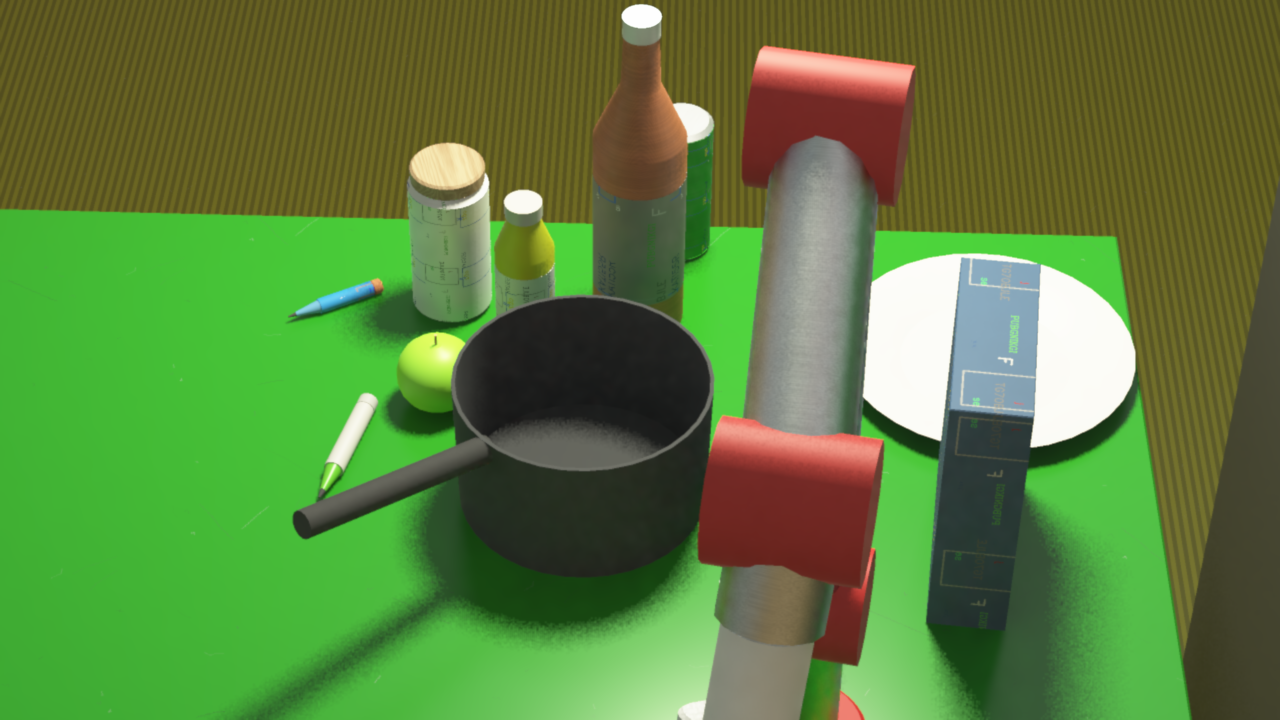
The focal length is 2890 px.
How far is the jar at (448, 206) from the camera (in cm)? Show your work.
Real size ≈ 15.3 cm
Opposite edges: (446, 143), (452, 322)
Apparent size = √((452 - 446)² + (322 - 143)²) = 179 px
Distance = focal length × real size / apparent size = 2890 × 15.3 / 179 = 247.0 cm
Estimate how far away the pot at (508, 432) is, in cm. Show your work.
Real size ≈ 19.7 cm
Opposite edges: (491, 548), (527, 303)
Apparent size = √((527 - 491)² + (548 - 303)²) = 248 px
Distance = focal length × real size / apparent size = 2890 × 19.7 / 248 = 229.6 cm
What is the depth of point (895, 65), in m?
1.64
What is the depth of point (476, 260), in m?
2.37
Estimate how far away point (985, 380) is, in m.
2.04
